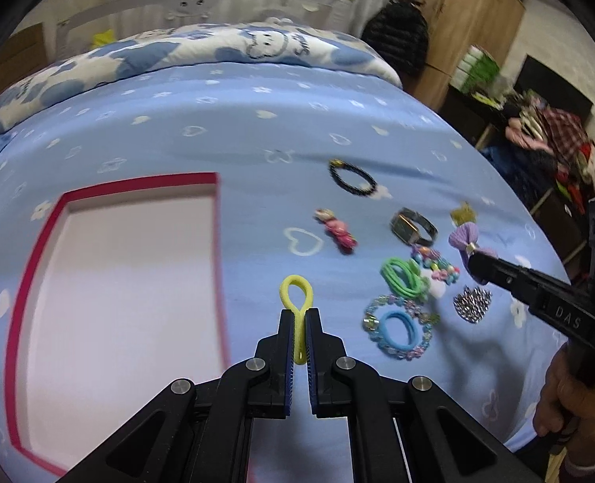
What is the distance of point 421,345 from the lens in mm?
158

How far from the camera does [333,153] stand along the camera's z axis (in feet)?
1.047

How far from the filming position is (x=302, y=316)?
116 mm

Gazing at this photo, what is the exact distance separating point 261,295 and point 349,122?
37.5 cm

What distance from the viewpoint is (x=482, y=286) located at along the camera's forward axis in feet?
0.684

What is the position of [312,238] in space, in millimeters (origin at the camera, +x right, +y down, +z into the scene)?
(13, -3, 215)

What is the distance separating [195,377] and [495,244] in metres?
0.378

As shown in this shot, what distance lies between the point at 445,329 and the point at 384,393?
0.497 ft

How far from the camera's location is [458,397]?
131 mm

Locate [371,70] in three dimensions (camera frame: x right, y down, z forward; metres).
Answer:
(0.311, -0.730, 0.821)

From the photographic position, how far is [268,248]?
200mm

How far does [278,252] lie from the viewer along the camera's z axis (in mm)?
199

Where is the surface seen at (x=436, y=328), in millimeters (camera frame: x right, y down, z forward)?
(115, 70, 170)

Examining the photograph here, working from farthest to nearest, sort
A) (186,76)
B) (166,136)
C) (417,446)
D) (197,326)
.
(186,76)
(166,136)
(197,326)
(417,446)

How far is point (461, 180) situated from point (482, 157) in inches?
11.01

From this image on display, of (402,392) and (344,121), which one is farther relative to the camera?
(344,121)

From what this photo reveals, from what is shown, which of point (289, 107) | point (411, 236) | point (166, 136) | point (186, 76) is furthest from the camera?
point (186, 76)

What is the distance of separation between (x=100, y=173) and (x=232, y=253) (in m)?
0.229

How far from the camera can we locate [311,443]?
4.21 inches

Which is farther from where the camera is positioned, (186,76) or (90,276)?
(186,76)

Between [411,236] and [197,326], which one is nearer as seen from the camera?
[197,326]

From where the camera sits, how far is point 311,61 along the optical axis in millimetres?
736

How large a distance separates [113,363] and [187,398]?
11.0 cm
